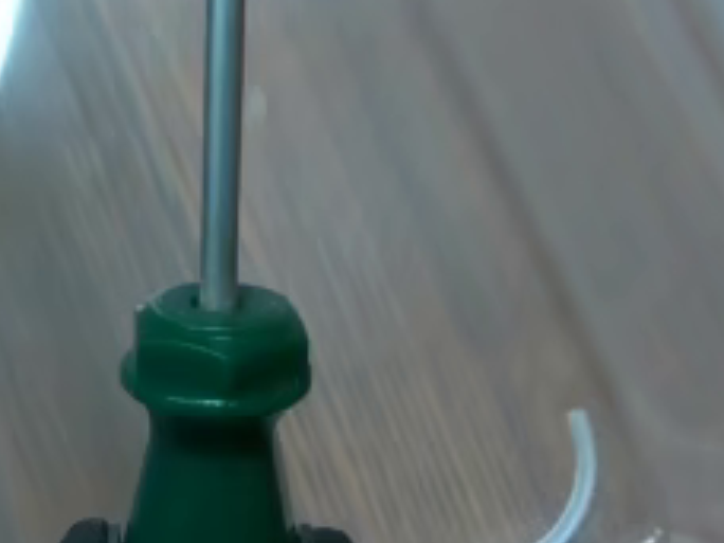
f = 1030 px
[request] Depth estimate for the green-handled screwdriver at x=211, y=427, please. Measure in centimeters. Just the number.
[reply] 8.4
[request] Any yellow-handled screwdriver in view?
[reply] No.
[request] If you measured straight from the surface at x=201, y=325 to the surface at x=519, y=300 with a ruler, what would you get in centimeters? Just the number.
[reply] 18.4
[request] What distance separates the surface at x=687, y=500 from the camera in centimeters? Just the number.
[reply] 26.7
